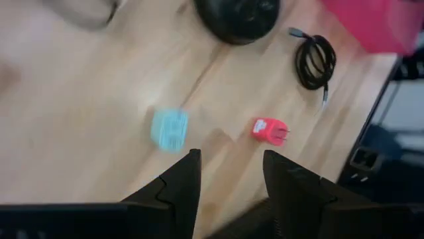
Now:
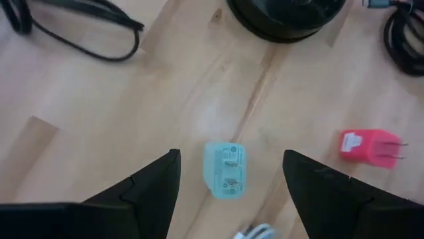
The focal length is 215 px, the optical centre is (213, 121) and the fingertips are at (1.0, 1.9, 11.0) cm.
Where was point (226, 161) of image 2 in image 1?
[172, 126]
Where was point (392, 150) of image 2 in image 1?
[283, 134]
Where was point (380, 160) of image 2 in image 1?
[275, 140]
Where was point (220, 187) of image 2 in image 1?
[165, 143]
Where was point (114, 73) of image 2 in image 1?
[85, 37]
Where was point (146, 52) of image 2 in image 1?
[118, 24]
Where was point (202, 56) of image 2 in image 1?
[165, 38]
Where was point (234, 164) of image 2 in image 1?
[178, 129]
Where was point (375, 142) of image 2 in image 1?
[274, 128]
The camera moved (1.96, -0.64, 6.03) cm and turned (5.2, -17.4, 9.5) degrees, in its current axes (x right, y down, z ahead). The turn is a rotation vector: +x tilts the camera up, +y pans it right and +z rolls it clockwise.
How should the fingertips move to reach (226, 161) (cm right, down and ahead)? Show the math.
In image 1: (172, 126)
Lens distortion: small
Without the rotation = (172, 126) rotated by (-5.2, 17.4, -9.5) degrees = (241, 147)
Shift in x = 241 - 226 = 15 px
Pixels from centre = 241 - 213 = 28 px
Depth = (focal length × move right - pixels from centre × move ahead) / shift = (215 × 1.96 - 28 × 6.03) / 15 = (421.4 - 168.84) / 15 = 252.56 / 15 = 16.8 cm
Right of the camera = (x - centre x) × depth / focal length = (226 - 213) × 16.8 / 215 = 1.0 cm
Down from the camera = (y - centre y) × depth / focal length = (161 - 121) × 16.8 / 215 = 3.1 cm
From the fingertips = (right, down, depth) - fingertips = (1.0, 3.1, 16.8) - (1.0, 1.9, 11.0) = (0.0, 1.2, 5.8) cm
Would closing now pinch that exact spot? no
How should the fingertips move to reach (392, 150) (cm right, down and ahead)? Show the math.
In image 1: (283, 134)
Lens distortion: small, but the parallax is too slight for a reliable depth
Depth by eye ≈ 20.2 cm
Right of the camera ≈ 17.0 cm
Down from the camera ≈ 2.8 cm
From the fingertips = (right, down, depth) - fingertips = (17.0, 2.8, 20.2) - (1.0, 1.9, 11.0) = (16.0, 0.9, 9.2) cm
Would closing now pinch that exact spot? no
